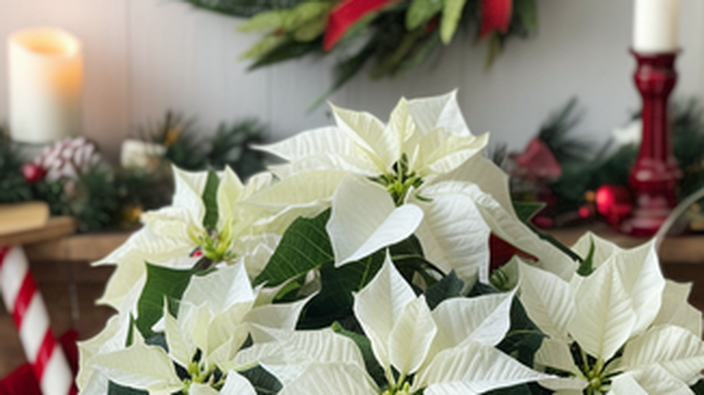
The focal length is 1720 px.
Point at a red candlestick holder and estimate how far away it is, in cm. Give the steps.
Location: (653, 147)
Endpoints: (648, 236), (657, 55)
Size in the image = √((657 - 648)² + (236 - 55)²) = 181 px
Real size ≈ 18.4 cm
Depth = focal length × real size / size in the image = 1720 × 18.4 / 181 = 174.9 cm
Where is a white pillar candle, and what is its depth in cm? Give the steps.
Location: (44, 85)
Endpoints: (44, 143), (46, 29)
Size in the image = √((46 - 44)² + (143 - 29)²) = 114 px
Real size ≈ 12.0 cm
Depth = focal length × real size / size in the image = 1720 × 12.0 / 114 = 181.1 cm
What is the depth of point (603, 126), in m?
1.88
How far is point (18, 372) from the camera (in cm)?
175.1
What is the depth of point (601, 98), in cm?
187.8
